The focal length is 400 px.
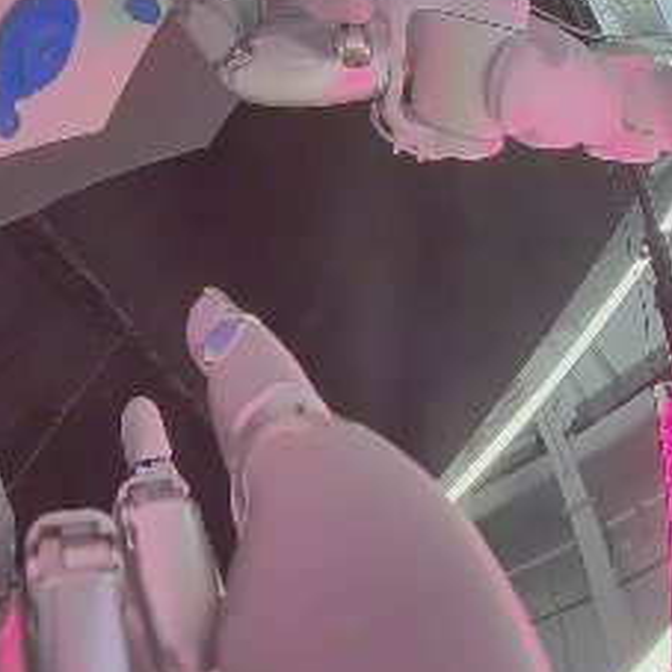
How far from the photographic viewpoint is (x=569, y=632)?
7.078 ft

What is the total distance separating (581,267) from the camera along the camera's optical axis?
140.4 centimetres

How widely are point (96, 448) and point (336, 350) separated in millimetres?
704

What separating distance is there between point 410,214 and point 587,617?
2.444m

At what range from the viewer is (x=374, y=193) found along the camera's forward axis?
1099 mm

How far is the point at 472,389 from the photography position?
1.393 m

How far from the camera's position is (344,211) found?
1.088 m

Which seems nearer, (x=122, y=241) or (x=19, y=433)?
(x=19, y=433)

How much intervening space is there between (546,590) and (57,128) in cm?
309.6

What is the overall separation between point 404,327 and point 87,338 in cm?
88.9

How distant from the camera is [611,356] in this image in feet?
9.180

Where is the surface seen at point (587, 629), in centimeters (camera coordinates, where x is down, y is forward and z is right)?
(138.4, 208.3, 174.6)

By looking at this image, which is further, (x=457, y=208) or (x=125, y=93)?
(x=457, y=208)

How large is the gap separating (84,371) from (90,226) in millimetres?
241

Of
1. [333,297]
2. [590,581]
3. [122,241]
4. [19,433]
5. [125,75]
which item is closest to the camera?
[125,75]

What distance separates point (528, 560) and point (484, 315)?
1925 millimetres

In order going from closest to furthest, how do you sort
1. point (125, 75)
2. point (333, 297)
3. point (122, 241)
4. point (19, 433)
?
1. point (125, 75)
2. point (19, 433)
3. point (122, 241)
4. point (333, 297)

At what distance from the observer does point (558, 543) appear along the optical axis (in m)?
2.416

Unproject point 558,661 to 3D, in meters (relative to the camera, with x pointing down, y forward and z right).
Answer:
(1.573, 2.075, 1.565)

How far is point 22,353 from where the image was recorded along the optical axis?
0.585m

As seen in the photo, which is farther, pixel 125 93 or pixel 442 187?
pixel 442 187

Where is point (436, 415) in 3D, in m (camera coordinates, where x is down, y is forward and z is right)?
(0.212, 1.388, 0.356)

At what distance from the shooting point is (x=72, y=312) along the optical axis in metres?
0.681
